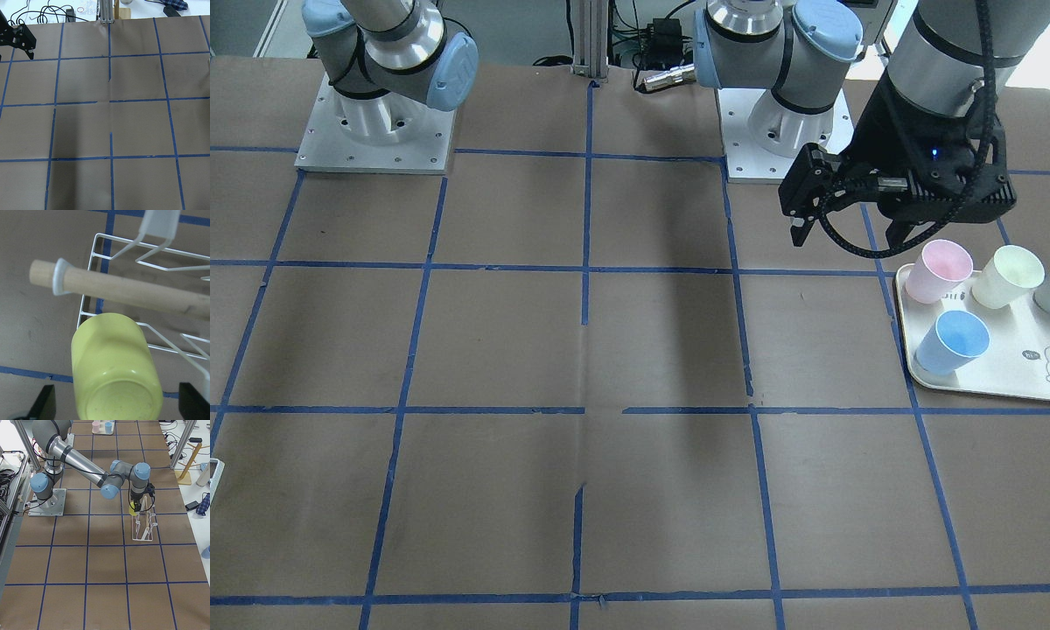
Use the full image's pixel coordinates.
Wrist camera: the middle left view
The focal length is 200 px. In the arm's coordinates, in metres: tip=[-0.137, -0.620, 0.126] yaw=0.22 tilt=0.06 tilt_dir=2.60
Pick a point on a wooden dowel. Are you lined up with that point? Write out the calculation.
Wooden dowel: at (134, 291)
Spot straight below the gripper: (116, 389)
Offset right in the picture ~ 0.009 m
Offset up in the picture ~ 0.074 m
Picture right, in the arm's axes = (cos(yaw), sin(yaw)) = (cos(0.22), sin(0.22)) = (0.976, 0.218)
Picture up, in the arm's axes = (-sin(yaw), cos(yaw)) = (-0.218, 0.976)
Move = offset right * picture right + offset up * picture up = 0.009 * (0.976, 0.218) + 0.074 * (-0.218, 0.976) = (-0.007, 0.074) m
Goal = tip + move = (-0.137, -0.620) + (-0.007, 0.074) = (-0.144, -0.546) m
Distance to move = sqrt((-0.007)**2 + 0.074**2) = 0.074 m
Lined up (within 0.02 m)? 0.074 >= 0.02, so no
